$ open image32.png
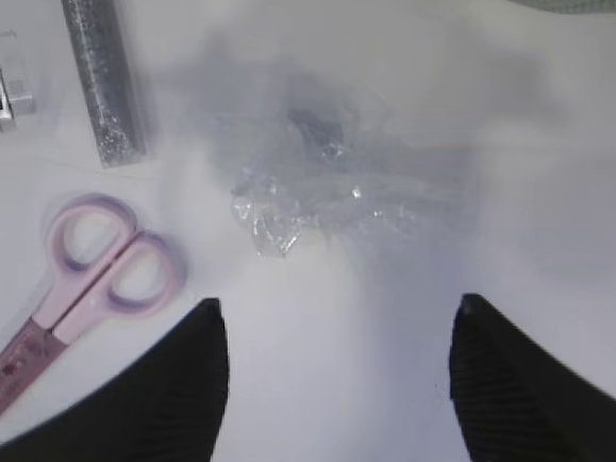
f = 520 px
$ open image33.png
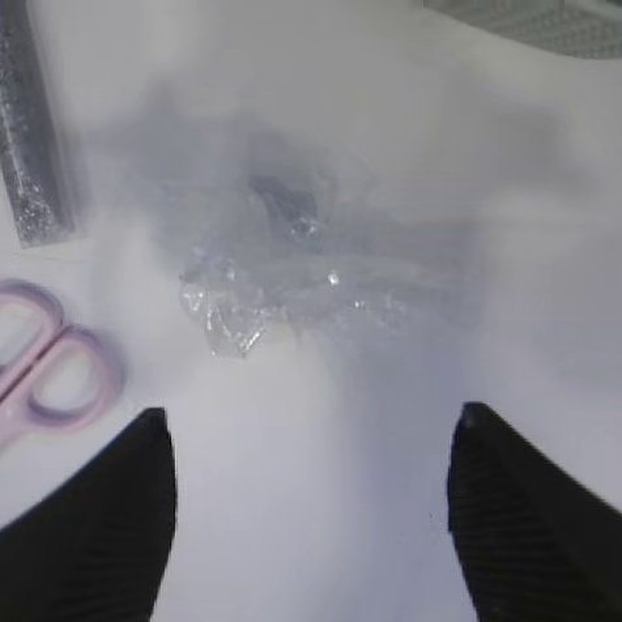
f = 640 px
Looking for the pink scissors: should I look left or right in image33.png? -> left
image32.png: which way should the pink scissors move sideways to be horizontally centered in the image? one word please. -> right
